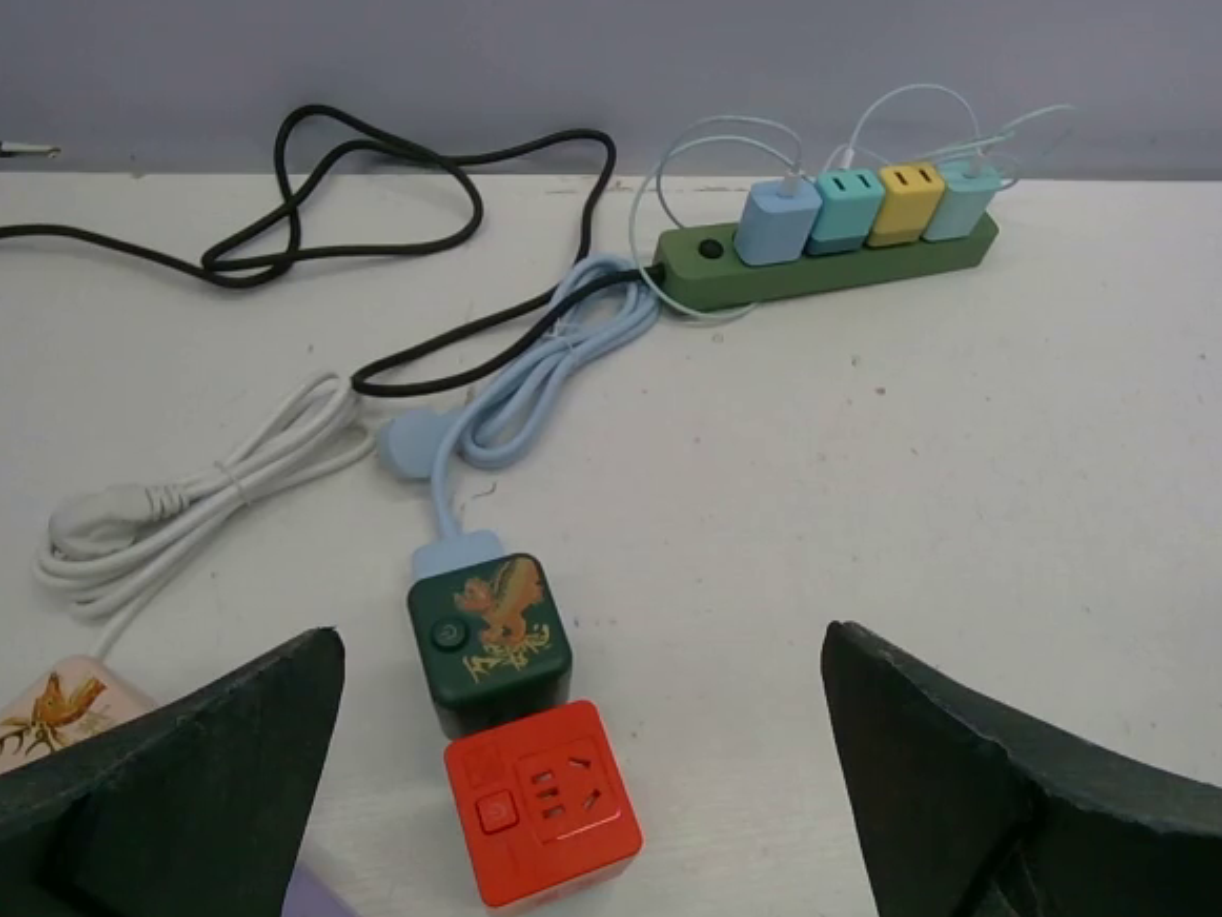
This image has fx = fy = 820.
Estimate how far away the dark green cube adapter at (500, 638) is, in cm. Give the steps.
Physical span ≈ 5.5 cm
Edges: (423, 663), (559, 620)
Span in pixels = √((559 - 423)² + (663 - 620)²) = 143 px
Distance from the camera = focal length · physical span / span in pixels = 820 · 5.5 / 143 = 31.5 cm
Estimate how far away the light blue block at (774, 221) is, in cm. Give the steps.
Physical span ≈ 4.3 cm
Edges: (742, 211), (808, 233)
Span in pixels = √((808 - 742)² + (233 - 211)²) = 70 px
Distance from the camera = focal length · physical span / span in pixels = 820 · 4.3 / 70 = 50.4 cm
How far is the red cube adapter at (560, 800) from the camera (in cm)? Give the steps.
Physical span ≈ 5.6 cm
Edges: (465, 834), (618, 780)
Span in pixels = √((618 - 465)² + (834 - 780)²) = 162 px
Distance from the camera = focal length · physical span / span in pixels = 820 · 5.6 / 162 = 28.3 cm
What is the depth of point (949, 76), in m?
0.599
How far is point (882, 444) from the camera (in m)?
0.496
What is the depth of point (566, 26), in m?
0.536
